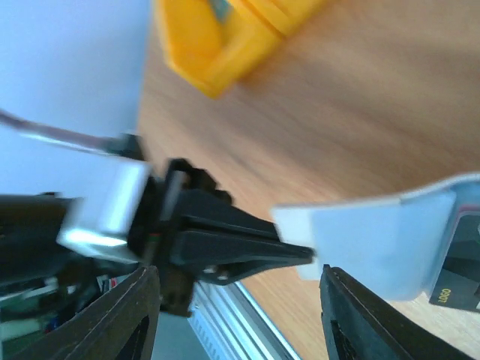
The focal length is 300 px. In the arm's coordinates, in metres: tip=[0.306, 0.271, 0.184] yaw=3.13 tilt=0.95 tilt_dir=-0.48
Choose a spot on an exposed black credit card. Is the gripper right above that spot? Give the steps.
Exposed black credit card: at (460, 279)
Spot straight below the gripper: (366, 239)
Gap right in the picture ≈ 0.028 m
Gap up in the picture ≈ -0.023 m
Picture right, in the arm's axes = (cos(yaw), sin(yaw)) = (cos(3.13), sin(3.13)) = (-1.000, 0.012)
Picture up, in the arm's axes = (-sin(yaw), cos(yaw)) = (-0.012, -1.000)
Move = gap right · picture right + gap up · picture up = 0.028 · (-1.000, 0.012) + (-0.023) · (-0.012, -1.000) = (-0.028, 0.023) m
Goal = tip + move = (0.306, 0.271) + (-0.028, 0.023) = (0.278, 0.294) m
Length of the move = √((-0.028)² + 0.023²) = 0.036 m
Lined up (within 0.02 m)? 0.036 ≥ 0.02, so no
